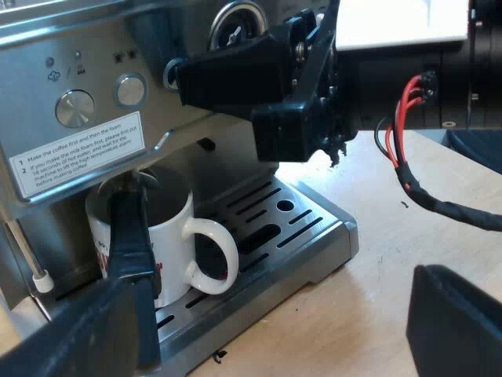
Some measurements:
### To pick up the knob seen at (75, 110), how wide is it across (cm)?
Roughly 1.8 centimetres.

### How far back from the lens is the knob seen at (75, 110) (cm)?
Roughly 22.8 centimetres.

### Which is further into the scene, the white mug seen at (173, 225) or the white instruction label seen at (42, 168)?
The white mug.

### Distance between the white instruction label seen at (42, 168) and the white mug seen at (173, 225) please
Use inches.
Roughly 5.2 inches.

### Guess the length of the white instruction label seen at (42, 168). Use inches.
Roughly 2.7 inches.

